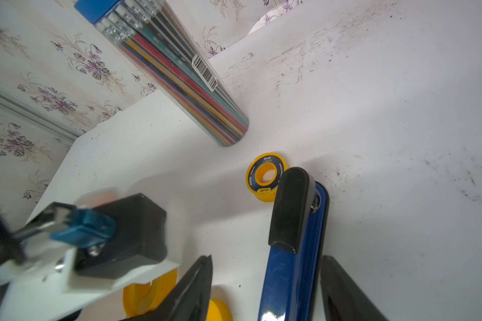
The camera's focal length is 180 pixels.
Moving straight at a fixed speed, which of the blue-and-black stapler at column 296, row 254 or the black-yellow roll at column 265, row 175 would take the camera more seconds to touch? The black-yellow roll
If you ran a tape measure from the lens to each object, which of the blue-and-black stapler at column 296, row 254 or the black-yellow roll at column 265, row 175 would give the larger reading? The black-yellow roll
